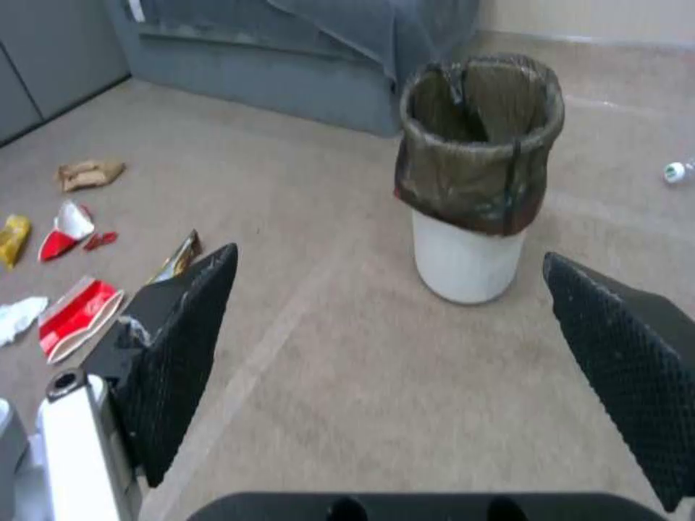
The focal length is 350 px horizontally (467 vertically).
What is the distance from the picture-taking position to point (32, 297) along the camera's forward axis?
0.817 metres

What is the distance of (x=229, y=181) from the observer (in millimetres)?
1033

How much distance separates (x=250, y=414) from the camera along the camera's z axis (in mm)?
581

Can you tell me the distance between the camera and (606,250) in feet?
2.293

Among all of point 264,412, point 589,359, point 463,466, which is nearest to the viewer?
point 589,359

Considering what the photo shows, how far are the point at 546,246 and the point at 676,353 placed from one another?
2.417 feet

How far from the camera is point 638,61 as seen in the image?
1.174 meters

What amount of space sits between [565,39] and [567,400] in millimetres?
1254

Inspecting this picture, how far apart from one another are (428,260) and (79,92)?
172.6 cm

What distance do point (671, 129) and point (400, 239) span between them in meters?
0.767

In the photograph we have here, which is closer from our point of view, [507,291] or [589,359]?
[589,359]

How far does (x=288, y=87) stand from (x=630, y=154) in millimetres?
983

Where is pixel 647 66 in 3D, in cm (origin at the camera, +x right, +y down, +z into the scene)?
(96.9, -48.6, 113.7)

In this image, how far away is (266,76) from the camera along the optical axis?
1.216 m

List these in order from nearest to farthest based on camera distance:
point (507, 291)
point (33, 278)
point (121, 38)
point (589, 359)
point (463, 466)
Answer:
point (589, 359)
point (463, 466)
point (507, 291)
point (33, 278)
point (121, 38)

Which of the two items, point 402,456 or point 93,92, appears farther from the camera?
point 93,92

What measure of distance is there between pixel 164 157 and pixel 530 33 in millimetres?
1420

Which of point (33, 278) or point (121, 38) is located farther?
point (121, 38)

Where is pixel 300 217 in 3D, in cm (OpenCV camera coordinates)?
(-11.8, -9.2, 89.1)

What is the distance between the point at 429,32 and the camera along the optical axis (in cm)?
97.3

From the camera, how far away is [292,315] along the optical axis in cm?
70.0

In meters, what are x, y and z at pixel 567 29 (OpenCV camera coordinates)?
(0.835, -0.676, 1.332)

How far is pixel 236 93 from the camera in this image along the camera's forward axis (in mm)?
1350
